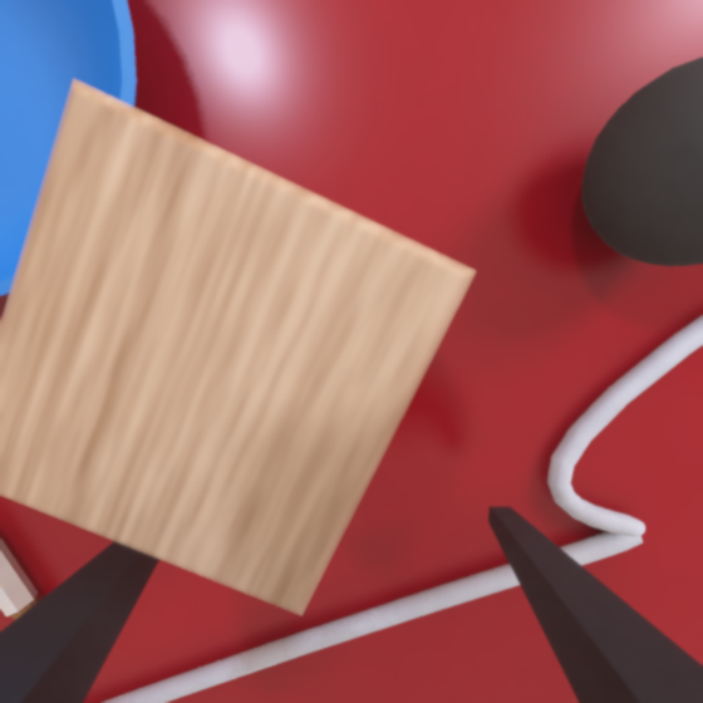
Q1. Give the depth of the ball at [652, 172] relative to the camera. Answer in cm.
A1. The ball at [652, 172] sits 7.6 cm from the camera.

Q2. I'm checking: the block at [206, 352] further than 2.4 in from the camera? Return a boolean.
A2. False

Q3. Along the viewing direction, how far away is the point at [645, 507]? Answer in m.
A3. In camera coordinates, the point at [645, 507] has a depth of 0.125 m.

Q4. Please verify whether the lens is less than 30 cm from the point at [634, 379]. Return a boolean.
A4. True

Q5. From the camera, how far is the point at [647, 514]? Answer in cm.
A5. The estimated depth of the point at [647, 514] from the camera is 12.6 cm.

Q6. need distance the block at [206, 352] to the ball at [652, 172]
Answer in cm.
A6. A string stretched from the block at [206, 352] to the ball at [652, 172] would measure 8.9 cm.

